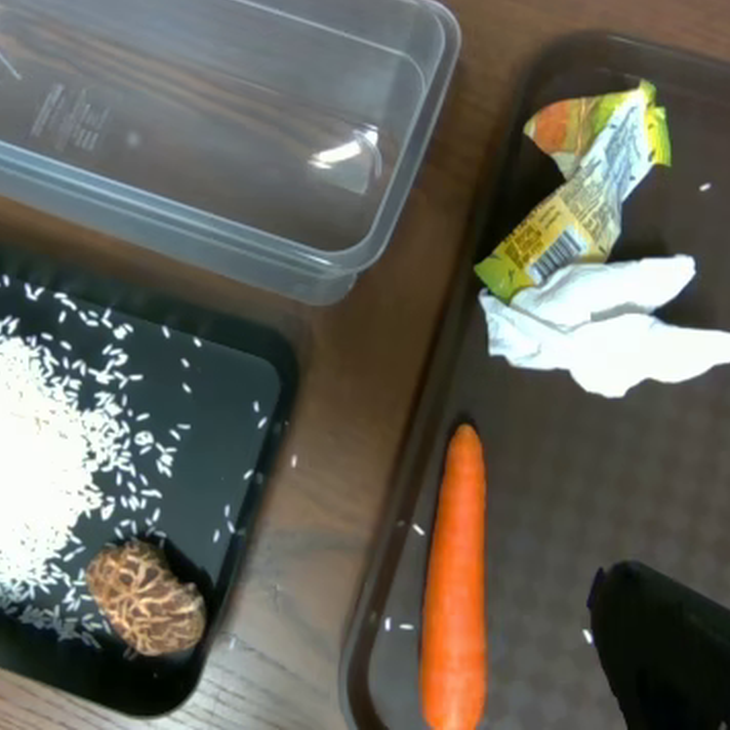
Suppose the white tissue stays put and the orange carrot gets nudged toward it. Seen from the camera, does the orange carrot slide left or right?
right

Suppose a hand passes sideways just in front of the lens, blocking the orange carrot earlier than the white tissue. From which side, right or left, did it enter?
left

